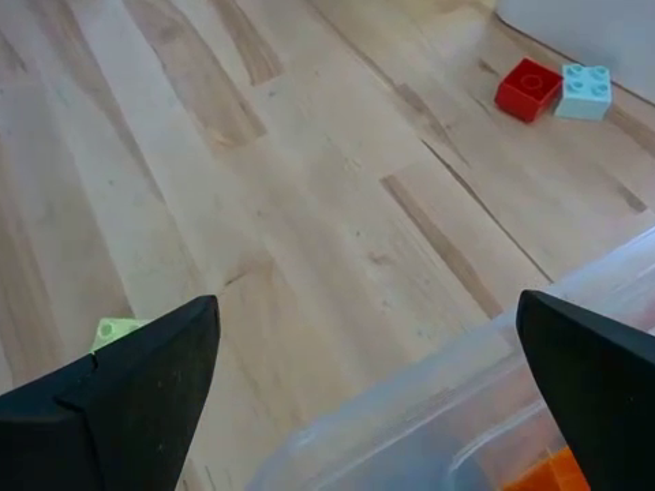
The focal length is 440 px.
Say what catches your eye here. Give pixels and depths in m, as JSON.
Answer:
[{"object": "red brick", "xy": [530, 89], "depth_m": 0.298}, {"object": "light-blue brick", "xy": [584, 90], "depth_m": 0.296}]

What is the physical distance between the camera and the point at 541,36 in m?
0.34

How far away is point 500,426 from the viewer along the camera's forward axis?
0.748 feet

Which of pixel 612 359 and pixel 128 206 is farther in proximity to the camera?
pixel 128 206

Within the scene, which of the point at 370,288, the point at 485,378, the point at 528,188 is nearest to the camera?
the point at 485,378

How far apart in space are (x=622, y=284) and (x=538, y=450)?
0.11m

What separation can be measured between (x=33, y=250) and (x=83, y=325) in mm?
71

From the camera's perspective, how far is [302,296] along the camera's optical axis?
26.9 centimetres

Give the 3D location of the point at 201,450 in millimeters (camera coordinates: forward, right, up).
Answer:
(235, -66, -108)

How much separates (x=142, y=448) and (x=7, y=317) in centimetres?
26.6

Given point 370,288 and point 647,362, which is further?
point 370,288

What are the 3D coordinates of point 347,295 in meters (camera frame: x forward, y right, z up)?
(0.267, 0.012, -0.030)

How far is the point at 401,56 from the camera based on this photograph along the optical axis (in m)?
0.35

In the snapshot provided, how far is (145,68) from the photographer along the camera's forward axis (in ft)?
1.21

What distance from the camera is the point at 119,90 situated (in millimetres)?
360

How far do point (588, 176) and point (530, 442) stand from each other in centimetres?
17.5

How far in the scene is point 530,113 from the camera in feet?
0.99

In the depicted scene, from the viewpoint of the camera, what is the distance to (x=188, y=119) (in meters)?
0.34
